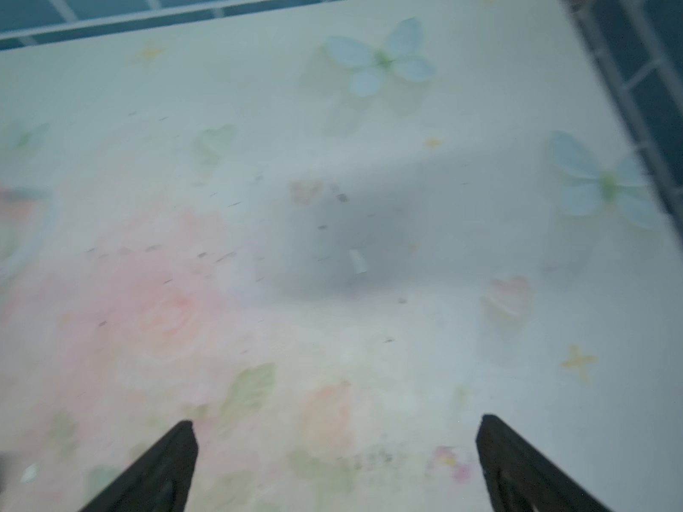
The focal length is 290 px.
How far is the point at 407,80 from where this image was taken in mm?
313

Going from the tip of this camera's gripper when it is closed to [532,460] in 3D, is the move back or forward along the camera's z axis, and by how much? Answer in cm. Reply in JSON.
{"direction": "back", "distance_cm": 2.1}

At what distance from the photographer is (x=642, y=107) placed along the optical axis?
0.334 meters

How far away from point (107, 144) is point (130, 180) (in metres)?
0.052

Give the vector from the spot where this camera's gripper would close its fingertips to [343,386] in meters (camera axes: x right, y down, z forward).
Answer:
(0.005, 0.043, 0.129)

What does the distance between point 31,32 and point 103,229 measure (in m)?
0.273

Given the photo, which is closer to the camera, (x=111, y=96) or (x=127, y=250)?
(x=127, y=250)

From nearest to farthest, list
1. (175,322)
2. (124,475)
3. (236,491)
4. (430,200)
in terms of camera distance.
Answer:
(124,475)
(236,491)
(175,322)
(430,200)

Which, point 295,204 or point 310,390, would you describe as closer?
point 310,390

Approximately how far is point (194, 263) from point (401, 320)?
18.6 centimetres

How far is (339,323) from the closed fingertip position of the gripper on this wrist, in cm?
14.3

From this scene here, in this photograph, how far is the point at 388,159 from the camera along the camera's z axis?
28.6 centimetres

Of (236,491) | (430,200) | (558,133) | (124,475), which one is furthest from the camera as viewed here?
(558,133)

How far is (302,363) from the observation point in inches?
8.96

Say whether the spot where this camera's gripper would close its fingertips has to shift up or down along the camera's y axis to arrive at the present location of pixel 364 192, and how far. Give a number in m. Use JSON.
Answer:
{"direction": "up", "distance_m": 0.108}

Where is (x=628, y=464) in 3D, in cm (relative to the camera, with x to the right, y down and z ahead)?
(20.6, 14.0, 21.4)

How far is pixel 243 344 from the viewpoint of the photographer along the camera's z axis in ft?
0.757

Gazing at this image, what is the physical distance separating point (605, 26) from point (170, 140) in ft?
1.664

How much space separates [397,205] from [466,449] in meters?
0.189

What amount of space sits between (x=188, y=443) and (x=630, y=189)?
0.385 metres

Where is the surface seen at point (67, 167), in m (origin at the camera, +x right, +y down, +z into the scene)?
(-0.275, -0.082, 0.275)

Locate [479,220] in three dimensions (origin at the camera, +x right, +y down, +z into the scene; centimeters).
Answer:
(12.4, -3.0, 26.7)

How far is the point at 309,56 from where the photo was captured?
1.048 feet

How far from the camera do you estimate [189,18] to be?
0.341m

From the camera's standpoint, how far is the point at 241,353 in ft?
0.750

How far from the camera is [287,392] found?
0.725ft

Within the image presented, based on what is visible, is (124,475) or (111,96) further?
(111,96)
